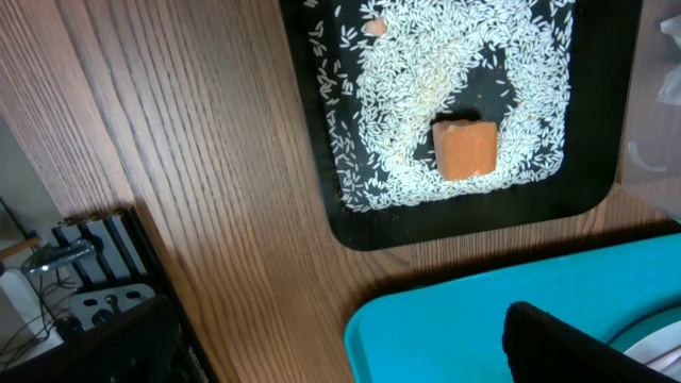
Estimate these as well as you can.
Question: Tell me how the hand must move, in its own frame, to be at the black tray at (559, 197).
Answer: 0.166 m right / 0.046 m down / 0.163 m forward

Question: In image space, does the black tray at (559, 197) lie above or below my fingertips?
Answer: above

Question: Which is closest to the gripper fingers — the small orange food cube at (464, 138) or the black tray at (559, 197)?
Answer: small orange food cube

